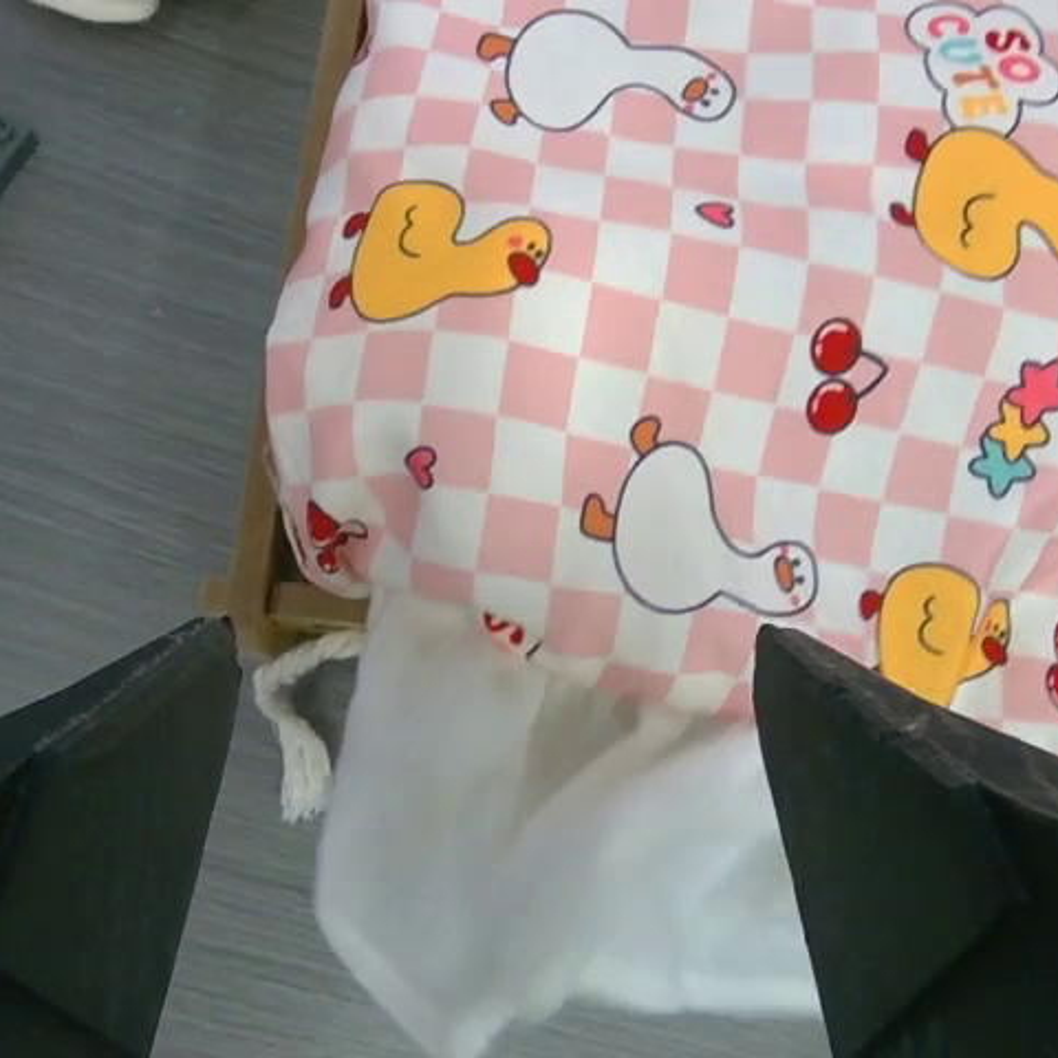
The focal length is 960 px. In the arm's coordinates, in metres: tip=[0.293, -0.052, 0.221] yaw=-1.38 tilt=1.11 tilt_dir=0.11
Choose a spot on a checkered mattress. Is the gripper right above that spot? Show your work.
Checkered mattress: at (876, 325)
Spot straight below the gripper: (447, 683)
Error right in the image ≈ 0.093 m
Error up in the image ≈ 0.080 m
Image right, in the arm's axes = (cos(yaw), sin(yaw)) = (cos(-1.38), sin(-1.38)) = (0.190, -0.982)
Image up, in the arm's axes = (-sin(yaw), cos(yaw)) = (0.982, 0.190)
Move = error right × image right + error up × image up = 0.093 × (0.190, -0.982) + 0.080 × (0.982, 0.190) = (0.096, -0.076) m
Goal = tip + move = (0.293, -0.052) + (0.096, -0.076) = (0.389, -0.128) m
Length of the move = √(0.096² + (-0.076)²) = 0.122 m
Lined up (within 0.02 m)? 0.122 ≥ 0.02, so no
